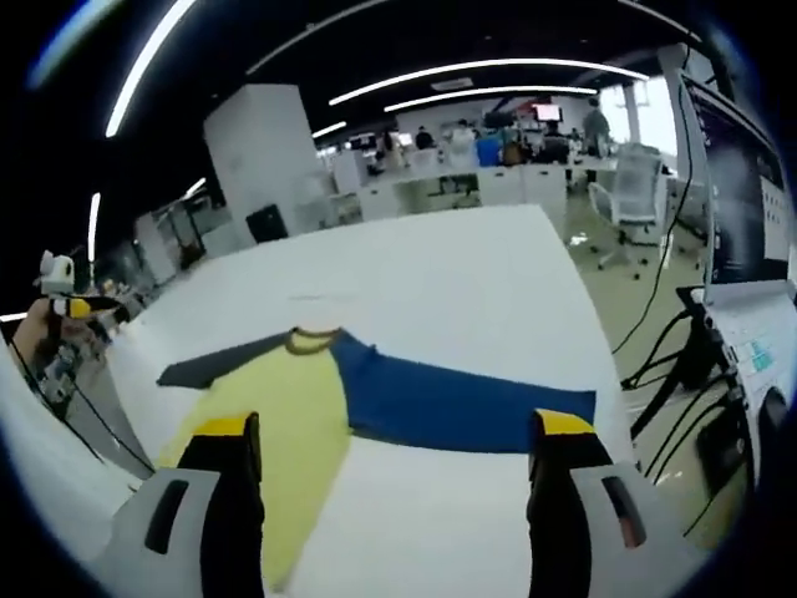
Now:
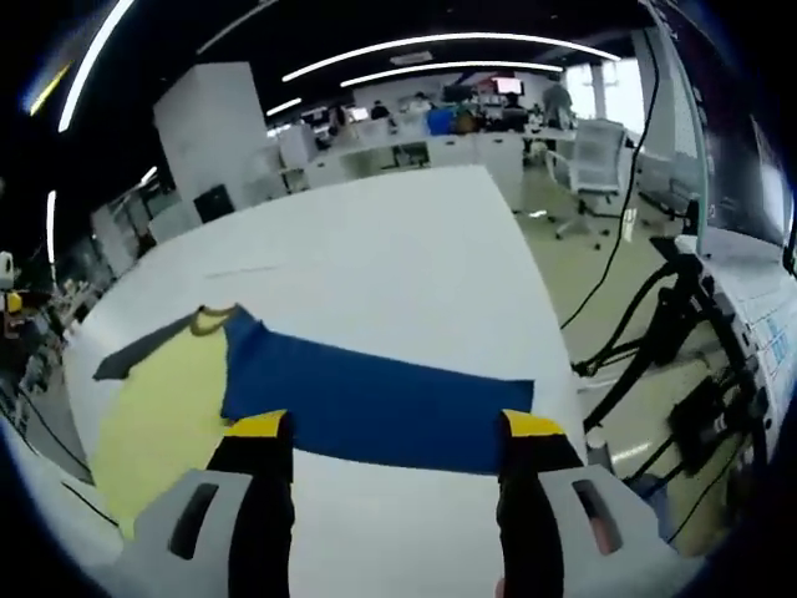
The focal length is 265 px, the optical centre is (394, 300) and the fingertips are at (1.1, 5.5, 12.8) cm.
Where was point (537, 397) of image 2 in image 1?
[596, 402]
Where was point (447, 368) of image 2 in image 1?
[526, 382]
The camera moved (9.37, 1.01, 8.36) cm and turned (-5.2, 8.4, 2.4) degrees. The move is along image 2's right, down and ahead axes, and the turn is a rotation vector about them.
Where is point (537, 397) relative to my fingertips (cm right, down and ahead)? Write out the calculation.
In image 1: (596, 402)
Lens distortion: too large to triangulate
Estimated depth ≈ 19.5 cm
Right of the camera ≈ 12.4 cm
Down from the camera ≈ 8.5 cm
Offset = (right, down, depth) − fingertips = (12.4, 8.5, 19.5) − (1.1, 5.5, 12.8) = (11.3, 3.0, 6.7) cm
Between the fingers? no
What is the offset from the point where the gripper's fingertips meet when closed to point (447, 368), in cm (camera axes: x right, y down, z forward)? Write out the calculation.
In image 1: (526, 382)
Lens distortion: too large to triangulate
Estimated depth ≈ 24.3 cm
Right of the camera ≈ 5.1 cm
Down from the camera ≈ 6.5 cm
Offset = (right, down, depth) − fingertips = (5.1, 6.5, 24.3) − (1.1, 5.5, 12.8) = (4.0, 1.0, 11.5) cm
Between the fingers? no
